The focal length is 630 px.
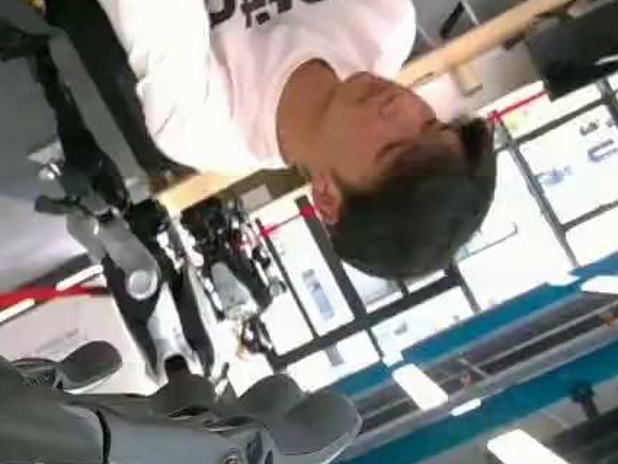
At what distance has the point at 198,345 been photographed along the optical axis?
1.999m

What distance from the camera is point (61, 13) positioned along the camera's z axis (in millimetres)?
1171

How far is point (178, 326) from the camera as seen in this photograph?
1.919 meters

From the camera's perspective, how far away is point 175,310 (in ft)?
6.367

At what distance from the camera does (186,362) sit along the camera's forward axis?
188.3 cm
